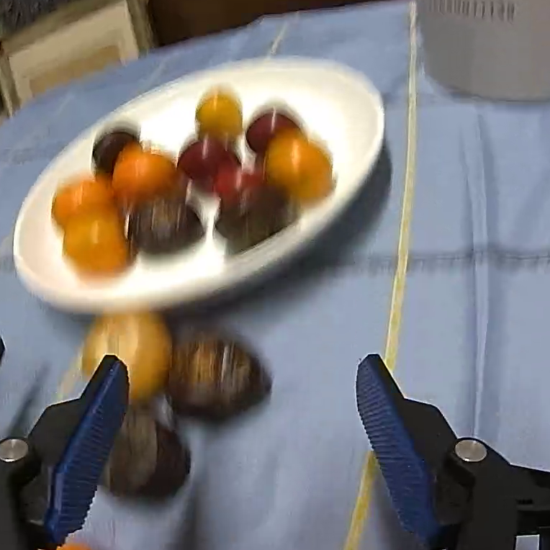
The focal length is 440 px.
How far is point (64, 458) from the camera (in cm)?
7.4
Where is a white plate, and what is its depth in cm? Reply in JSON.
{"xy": [335, 102], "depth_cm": 29.3}
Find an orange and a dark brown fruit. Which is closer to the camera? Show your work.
Orange: at (91, 193), depth ≈ 26.7 cm
Dark brown fruit: at (214, 378), depth ≈ 17.1 cm
Comparison: 17.1 < 26.7
Closer to the camera: dark brown fruit
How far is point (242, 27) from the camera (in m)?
1.067
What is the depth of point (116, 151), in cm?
28.1
